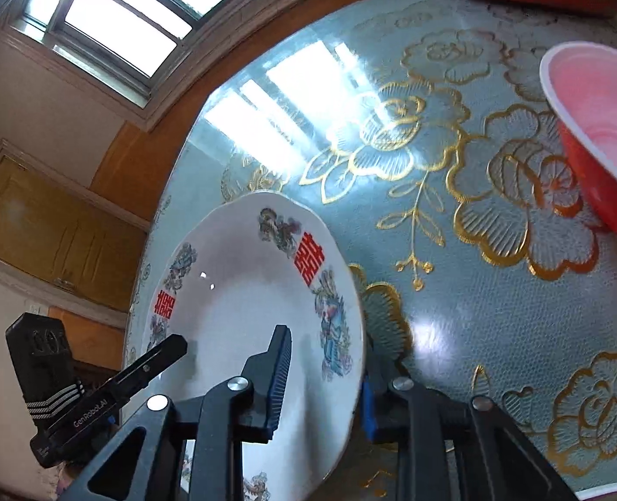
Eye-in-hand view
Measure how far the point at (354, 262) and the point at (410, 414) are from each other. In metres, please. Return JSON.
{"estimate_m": 0.100}
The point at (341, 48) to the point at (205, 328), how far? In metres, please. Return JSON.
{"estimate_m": 0.367}
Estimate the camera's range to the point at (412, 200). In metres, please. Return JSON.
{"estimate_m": 0.144}
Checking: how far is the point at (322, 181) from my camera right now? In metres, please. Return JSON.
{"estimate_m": 0.195}
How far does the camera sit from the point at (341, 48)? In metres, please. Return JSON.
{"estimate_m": 0.284}
